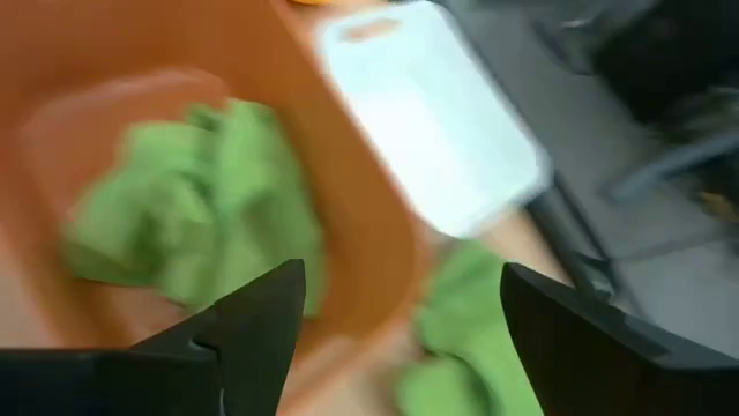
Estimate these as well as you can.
Q1. Tell me whether the jaws would still fall short of the towel at <198, 214> once pushed 20 centimeters along their axis.
A1. no

Q2. How far is the towel at <198, 214> displaced sideways from the gripper fingers? Measure in cm.
A2. left by 11.2 centimeters

